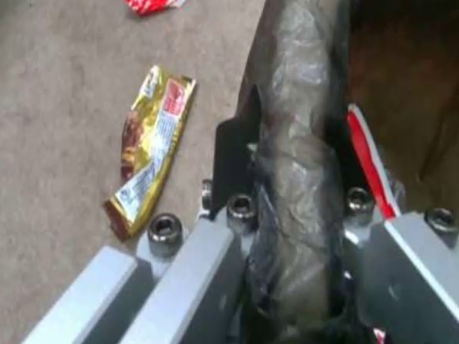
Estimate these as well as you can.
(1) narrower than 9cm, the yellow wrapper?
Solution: Yes
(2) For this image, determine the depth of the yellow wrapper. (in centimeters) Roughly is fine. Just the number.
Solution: 50
